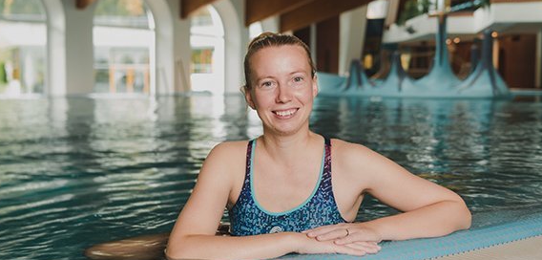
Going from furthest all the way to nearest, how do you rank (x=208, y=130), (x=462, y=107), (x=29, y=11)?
(x=29, y=11)
(x=462, y=107)
(x=208, y=130)

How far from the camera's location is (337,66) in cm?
2996

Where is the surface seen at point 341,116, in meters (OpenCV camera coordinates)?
(1.12, -0.22, 10.91)

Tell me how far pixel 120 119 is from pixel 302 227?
8287 mm

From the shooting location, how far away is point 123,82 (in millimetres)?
24271

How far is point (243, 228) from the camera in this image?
2129 millimetres

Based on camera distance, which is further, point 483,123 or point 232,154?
point 483,123

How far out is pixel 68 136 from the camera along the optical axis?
7353mm

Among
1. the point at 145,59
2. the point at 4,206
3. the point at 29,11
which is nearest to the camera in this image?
the point at 4,206

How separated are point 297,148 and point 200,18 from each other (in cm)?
2457

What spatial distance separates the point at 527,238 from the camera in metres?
2.05

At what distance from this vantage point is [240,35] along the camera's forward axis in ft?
82.3

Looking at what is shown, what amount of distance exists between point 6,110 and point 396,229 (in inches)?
469

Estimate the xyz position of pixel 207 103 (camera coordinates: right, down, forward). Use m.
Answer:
(-1.47, -0.61, 15.89)

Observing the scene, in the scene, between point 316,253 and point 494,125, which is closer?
point 316,253

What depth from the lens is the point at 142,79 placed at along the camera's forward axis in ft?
80.9

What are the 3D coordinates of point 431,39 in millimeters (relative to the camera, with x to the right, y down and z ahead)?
(7190, -4032, 30617)

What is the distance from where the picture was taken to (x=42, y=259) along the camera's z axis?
2666mm

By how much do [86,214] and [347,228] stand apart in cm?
200

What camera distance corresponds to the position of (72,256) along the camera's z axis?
8.92 ft

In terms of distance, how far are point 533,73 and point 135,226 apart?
2864 centimetres

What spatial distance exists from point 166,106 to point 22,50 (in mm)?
9037

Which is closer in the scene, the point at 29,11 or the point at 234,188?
the point at 234,188
